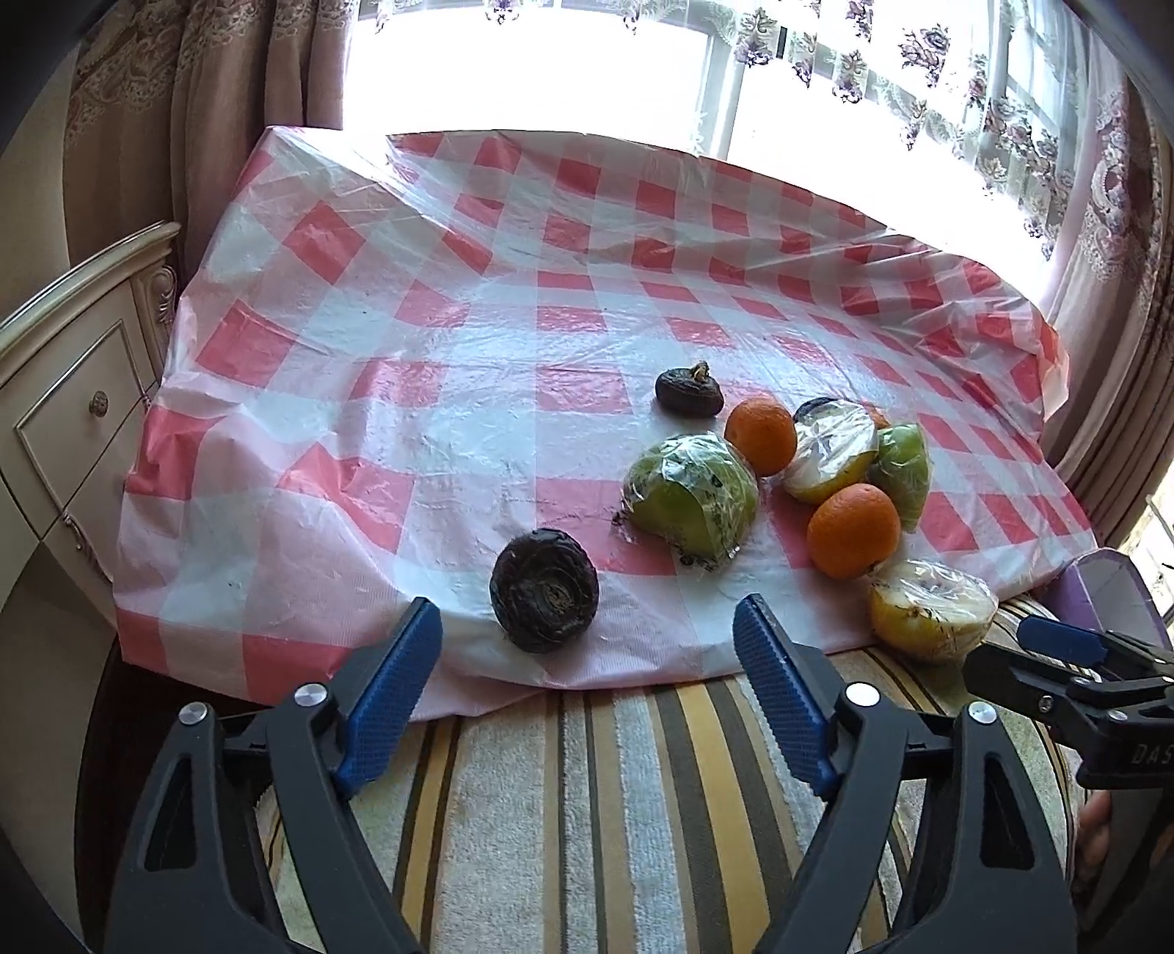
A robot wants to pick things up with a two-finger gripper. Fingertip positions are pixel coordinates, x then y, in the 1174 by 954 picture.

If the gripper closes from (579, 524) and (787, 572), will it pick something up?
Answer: No

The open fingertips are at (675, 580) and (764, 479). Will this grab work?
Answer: Yes

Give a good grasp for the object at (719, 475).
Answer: [[606, 468], [773, 534]]

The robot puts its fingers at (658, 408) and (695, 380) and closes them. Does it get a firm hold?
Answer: Yes

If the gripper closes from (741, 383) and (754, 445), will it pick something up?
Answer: No

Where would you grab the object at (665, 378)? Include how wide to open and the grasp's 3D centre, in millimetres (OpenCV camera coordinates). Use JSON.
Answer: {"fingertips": [[632, 391], [739, 407]], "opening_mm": 68, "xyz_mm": [60, -54, 267]}

